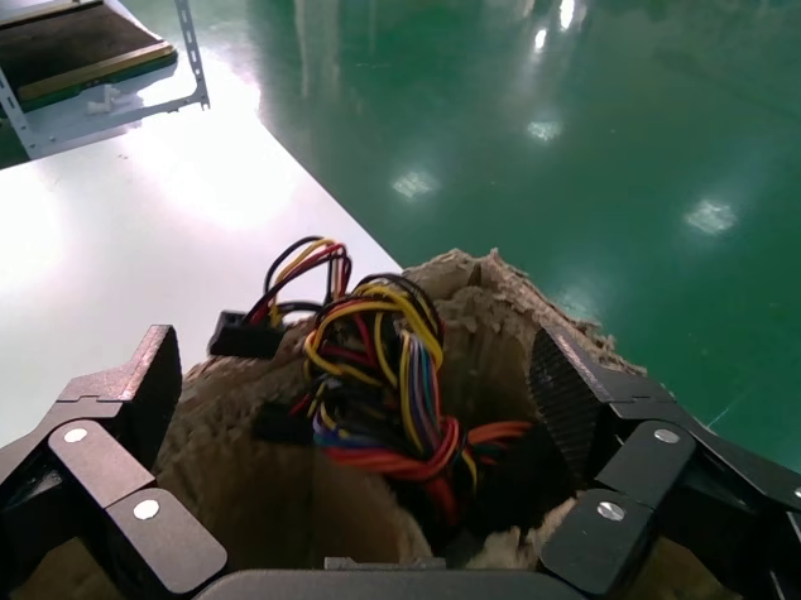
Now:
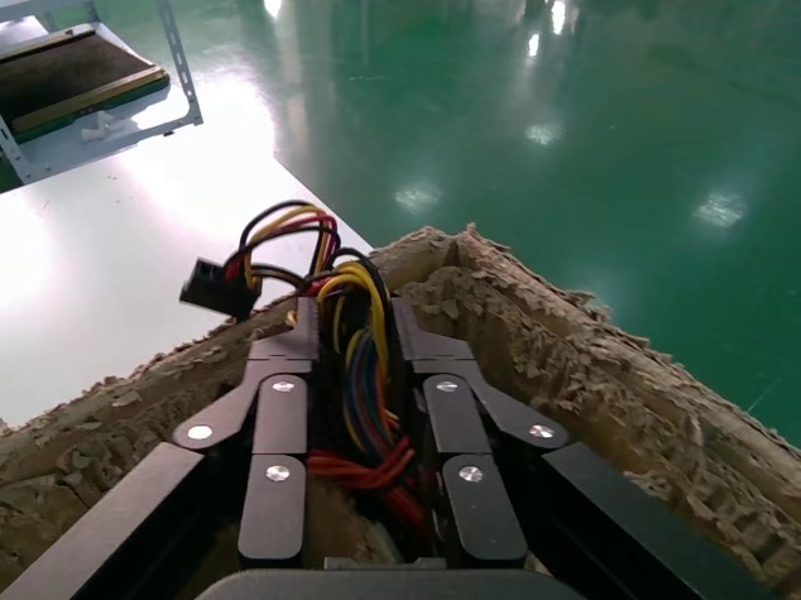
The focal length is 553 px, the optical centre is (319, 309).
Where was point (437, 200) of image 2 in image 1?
[435, 192]
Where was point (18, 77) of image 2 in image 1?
[24, 44]
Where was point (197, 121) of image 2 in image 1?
[203, 101]
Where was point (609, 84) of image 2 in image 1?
[612, 85]
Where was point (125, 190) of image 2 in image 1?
[136, 170]
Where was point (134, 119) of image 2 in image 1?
[140, 94]
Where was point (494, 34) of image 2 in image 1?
[502, 28]
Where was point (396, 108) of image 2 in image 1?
[400, 96]
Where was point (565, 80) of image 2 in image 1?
[569, 78]
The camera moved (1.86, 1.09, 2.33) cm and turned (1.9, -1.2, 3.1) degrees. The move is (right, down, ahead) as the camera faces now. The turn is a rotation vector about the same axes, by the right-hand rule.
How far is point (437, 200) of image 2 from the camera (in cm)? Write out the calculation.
Match in image 1: (435, 192)
Lens distortion: small
Corrected for the turn = (435, 192) rotated by (-1.9, 1.2, -3.1) degrees = (440, 204)
Disparity in y = 204 - 200 = 4 px, too small to triangulate
Depth by eye ≈ 185.0 cm
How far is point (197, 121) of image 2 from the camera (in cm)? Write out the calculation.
Match in image 1: (203, 101)
Lens distortion: small
Corrected for the turn = (203, 101) rotated by (-1.9, 1.2, -3.1) degrees = (206, 129)
Disparity in x = 206 - 197 = 9 px, too small to triangulate
Depth by eye ≈ 155.1 cm
